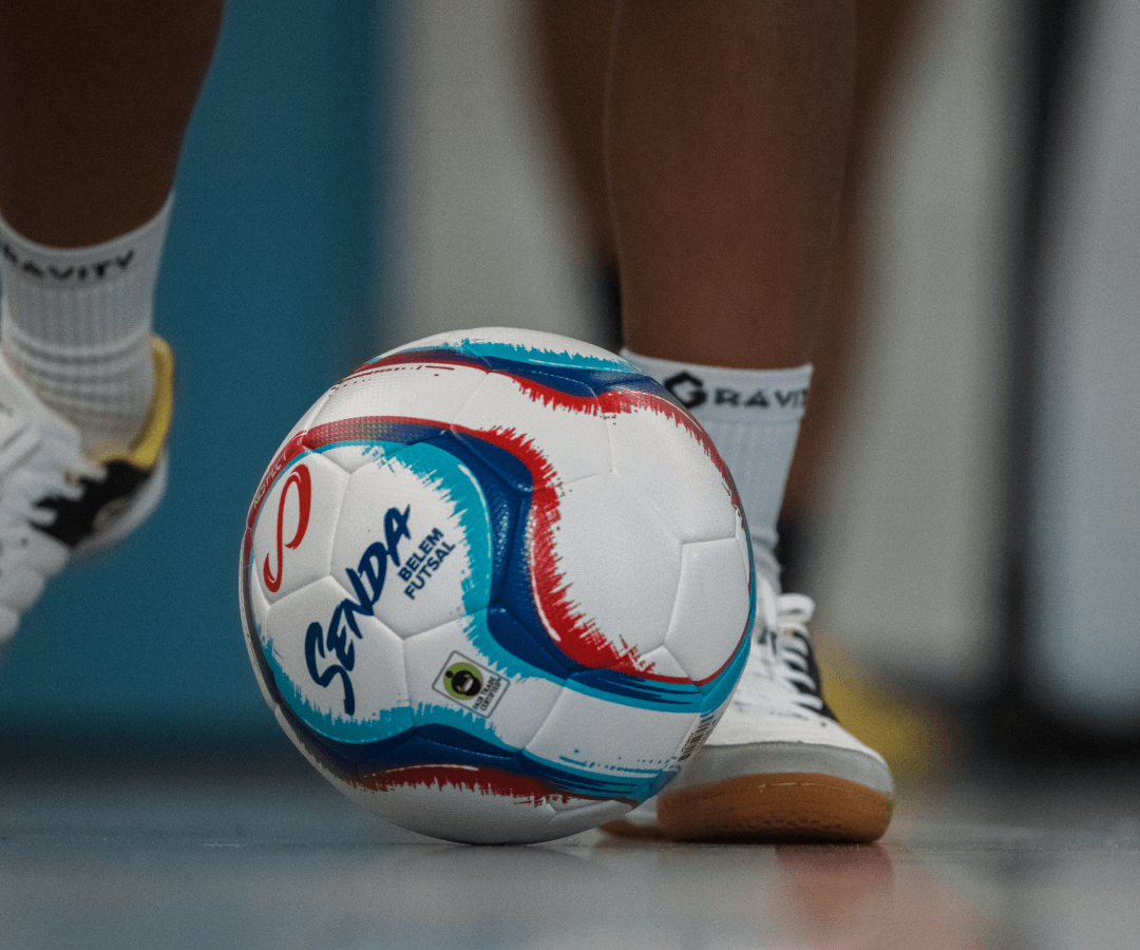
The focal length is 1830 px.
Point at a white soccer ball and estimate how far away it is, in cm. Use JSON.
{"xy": [495, 584], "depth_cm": 66.6}
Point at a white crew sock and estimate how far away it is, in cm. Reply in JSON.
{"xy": [744, 433], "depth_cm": 86.6}
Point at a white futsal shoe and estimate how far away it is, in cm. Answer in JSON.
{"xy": [773, 756], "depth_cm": 76.7}
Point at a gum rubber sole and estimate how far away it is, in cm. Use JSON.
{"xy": [777, 811], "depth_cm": 75.6}
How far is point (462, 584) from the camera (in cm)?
66.6
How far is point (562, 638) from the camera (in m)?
0.668
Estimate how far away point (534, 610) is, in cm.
66.6
